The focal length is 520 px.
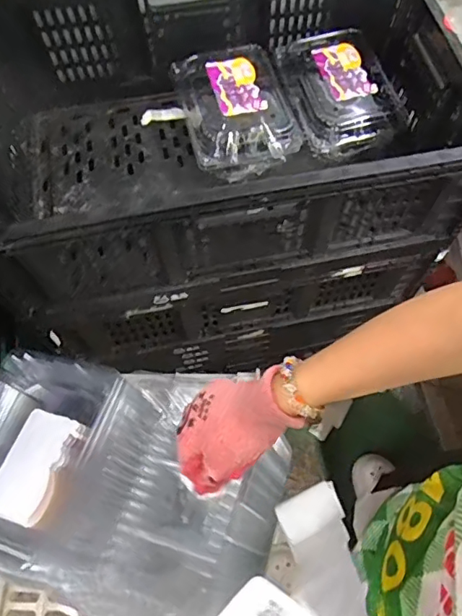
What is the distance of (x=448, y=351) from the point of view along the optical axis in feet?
1.143

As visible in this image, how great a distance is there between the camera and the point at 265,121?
0.735 m

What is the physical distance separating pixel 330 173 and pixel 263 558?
1.294ft

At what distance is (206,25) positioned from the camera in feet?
2.576

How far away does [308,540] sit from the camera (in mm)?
550

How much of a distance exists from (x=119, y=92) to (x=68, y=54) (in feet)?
0.354

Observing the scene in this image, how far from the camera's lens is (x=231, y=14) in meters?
0.775

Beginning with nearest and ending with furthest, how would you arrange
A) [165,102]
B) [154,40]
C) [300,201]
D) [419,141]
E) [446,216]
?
1. [300,201]
2. [446,216]
3. [419,141]
4. [154,40]
5. [165,102]

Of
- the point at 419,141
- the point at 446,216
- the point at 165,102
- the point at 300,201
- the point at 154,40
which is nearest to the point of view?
the point at 300,201

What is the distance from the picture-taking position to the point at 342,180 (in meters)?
0.527

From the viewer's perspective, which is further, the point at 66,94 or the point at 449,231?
the point at 66,94

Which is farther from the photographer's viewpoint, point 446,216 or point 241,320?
point 241,320

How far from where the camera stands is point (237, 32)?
0.802 m

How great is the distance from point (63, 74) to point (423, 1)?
1.796 feet

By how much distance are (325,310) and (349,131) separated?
0.304 meters

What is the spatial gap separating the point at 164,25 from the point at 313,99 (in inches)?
10.10

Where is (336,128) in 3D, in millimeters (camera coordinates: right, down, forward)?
(154, -261, 729)

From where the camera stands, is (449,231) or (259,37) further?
(259,37)

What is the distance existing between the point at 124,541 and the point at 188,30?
0.711 m

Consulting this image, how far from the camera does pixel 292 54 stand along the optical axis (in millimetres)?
816

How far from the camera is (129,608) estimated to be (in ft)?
1.661

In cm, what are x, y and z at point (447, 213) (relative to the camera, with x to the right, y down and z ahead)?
(27.7, -12.2, 64.4)

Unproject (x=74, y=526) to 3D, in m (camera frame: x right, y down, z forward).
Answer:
(-0.159, 0.221, 0.557)
